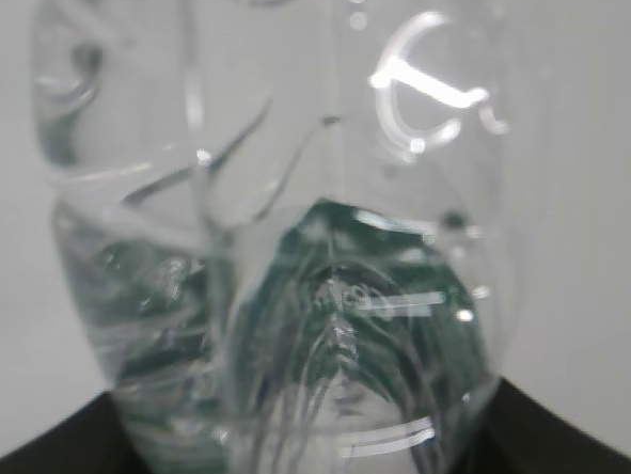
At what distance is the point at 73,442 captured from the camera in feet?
0.235

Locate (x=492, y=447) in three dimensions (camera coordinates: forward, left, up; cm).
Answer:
(7.2, -2.4, -2.8)

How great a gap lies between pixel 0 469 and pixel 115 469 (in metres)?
0.014

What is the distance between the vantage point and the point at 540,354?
12.78 inches

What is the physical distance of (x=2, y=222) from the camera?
23.5 cm

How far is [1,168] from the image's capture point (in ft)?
0.759

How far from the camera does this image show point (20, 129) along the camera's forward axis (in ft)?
0.782

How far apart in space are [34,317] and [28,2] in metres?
0.150

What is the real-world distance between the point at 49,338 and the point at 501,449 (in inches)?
10.17

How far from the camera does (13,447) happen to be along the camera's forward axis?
251 millimetres

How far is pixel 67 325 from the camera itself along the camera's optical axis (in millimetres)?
283

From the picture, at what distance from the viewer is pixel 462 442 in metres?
0.085

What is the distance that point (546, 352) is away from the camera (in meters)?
0.325

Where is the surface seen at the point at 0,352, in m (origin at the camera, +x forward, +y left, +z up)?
(0.241, 0.143, -0.053)

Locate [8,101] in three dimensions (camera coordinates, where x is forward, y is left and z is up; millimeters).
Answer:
(231, 136, 60)

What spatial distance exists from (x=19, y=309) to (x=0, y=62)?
113mm
